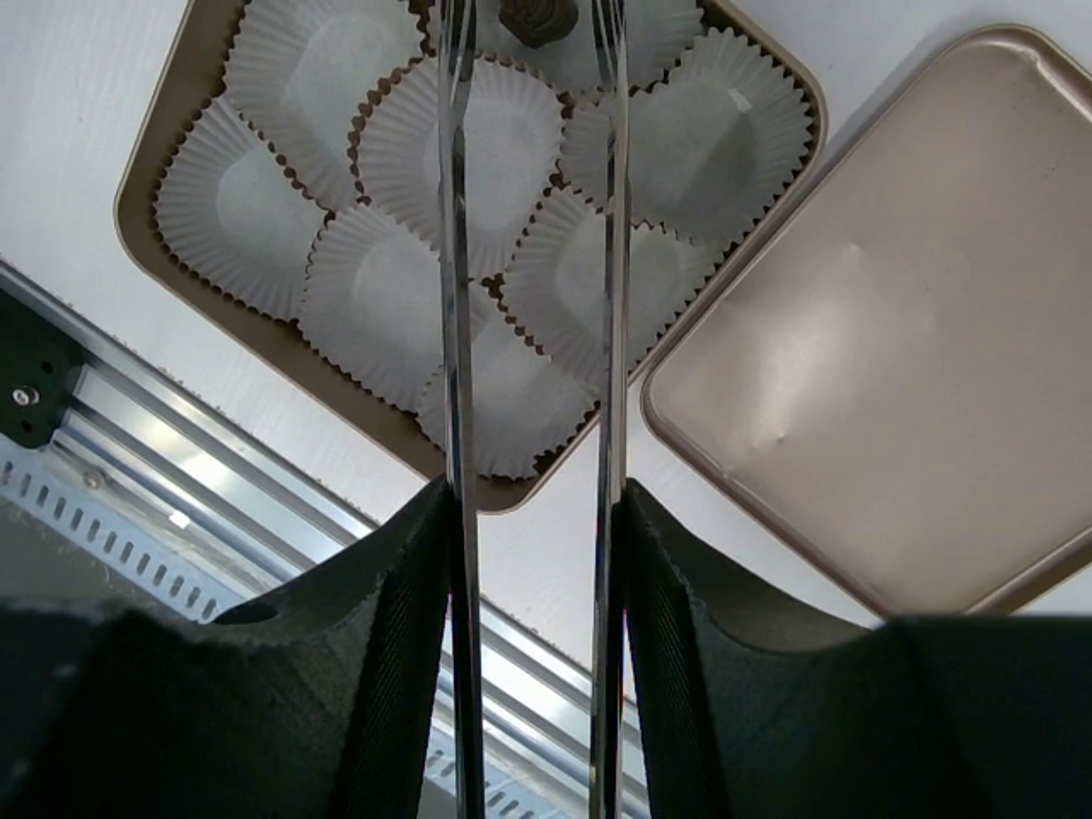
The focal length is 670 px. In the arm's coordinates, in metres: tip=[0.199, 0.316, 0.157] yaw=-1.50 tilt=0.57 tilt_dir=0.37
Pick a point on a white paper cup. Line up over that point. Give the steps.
White paper cup: at (309, 58)
Spot straight below the gripper: (599, 355)
Offset right in the picture ~ -0.115 m
Offset up in the picture ~ 0.109 m
Picture right, in the arm's axes = (cos(yaw), sin(yaw)) = (cos(-1.50), sin(-1.50)) = (0.071, -0.997)
Picture up, in the arm's axes = (-sin(yaw), cos(yaw)) = (0.997, 0.071)
Move = offset right * picture right + offset up * picture up = -0.115 * (0.071, -0.997) + 0.109 * (0.997, 0.071) = (0.101, 0.122) m
Target = tip + move = (0.199, 0.316) + (0.101, 0.122) = (0.300, 0.438) m
Length of the move = sqrt(0.101**2 + 0.122**2) = 0.158 m
Lined up already (within 0.02 m)? 0.158 >= 0.02, so no
